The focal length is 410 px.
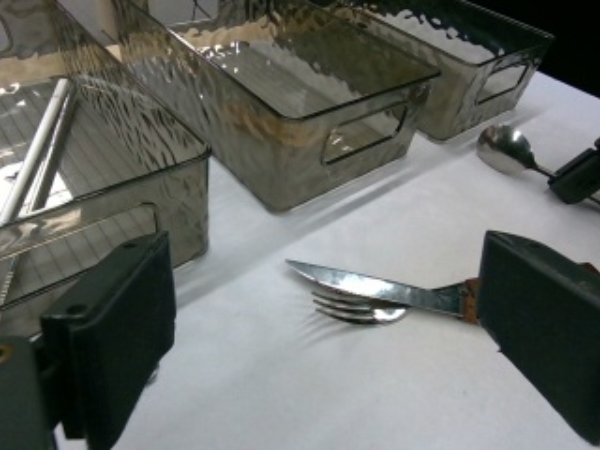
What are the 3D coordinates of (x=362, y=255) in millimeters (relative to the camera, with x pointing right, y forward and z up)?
(41, 269, -20)

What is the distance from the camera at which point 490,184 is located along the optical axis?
34.6 cm

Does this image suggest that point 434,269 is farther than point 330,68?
No

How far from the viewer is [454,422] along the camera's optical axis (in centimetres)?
19.9

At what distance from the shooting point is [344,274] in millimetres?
250

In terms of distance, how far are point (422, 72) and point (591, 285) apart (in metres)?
0.281

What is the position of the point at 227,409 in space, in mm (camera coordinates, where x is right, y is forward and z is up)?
(-34, 190, -87)

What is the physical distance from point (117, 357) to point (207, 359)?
0.480ft

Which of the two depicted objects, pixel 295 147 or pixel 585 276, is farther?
pixel 295 147

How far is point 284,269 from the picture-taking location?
0.253 meters

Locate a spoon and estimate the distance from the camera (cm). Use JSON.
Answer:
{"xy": [505, 152], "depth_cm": 35.5}

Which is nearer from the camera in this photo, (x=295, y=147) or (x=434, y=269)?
(x=295, y=147)

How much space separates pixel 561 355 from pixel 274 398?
0.491 ft

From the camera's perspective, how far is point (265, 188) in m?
0.279

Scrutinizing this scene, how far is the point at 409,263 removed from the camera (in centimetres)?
27.0

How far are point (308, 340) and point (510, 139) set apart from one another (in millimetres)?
260

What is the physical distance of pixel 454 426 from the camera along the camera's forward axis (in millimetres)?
198

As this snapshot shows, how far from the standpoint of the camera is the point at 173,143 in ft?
0.771
